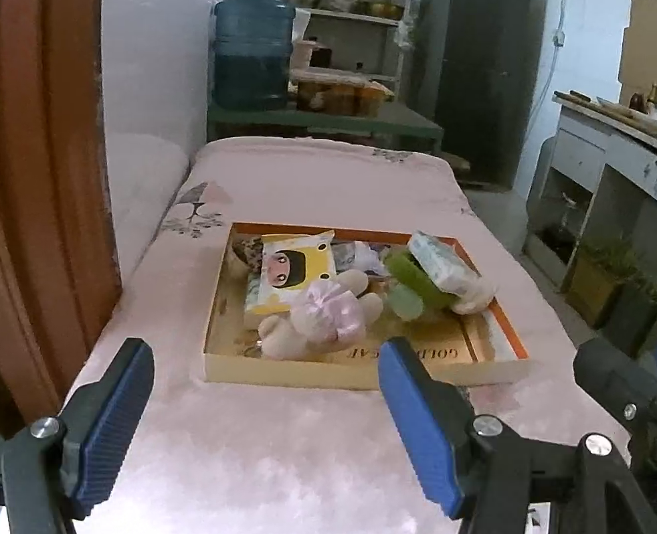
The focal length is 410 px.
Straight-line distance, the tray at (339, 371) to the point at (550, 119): 2.492 meters.
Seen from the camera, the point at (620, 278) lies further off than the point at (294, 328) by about 0.886 meters.
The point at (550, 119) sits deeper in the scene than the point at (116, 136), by 1.808 meters.
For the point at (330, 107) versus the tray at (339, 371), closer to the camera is the tray at (339, 371).
